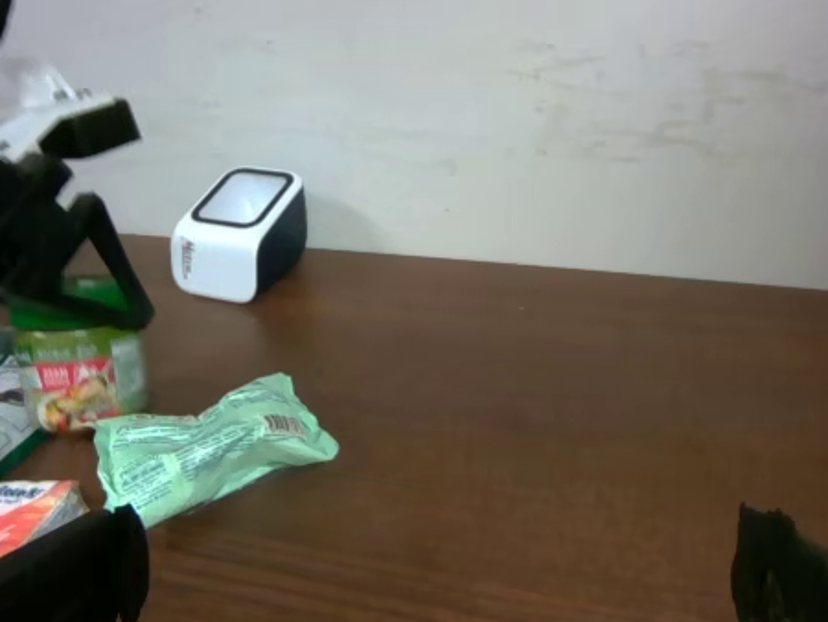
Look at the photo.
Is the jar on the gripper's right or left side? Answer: left
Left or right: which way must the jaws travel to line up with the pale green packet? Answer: left
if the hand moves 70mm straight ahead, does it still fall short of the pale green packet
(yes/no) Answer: yes
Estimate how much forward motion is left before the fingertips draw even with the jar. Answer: 226mm
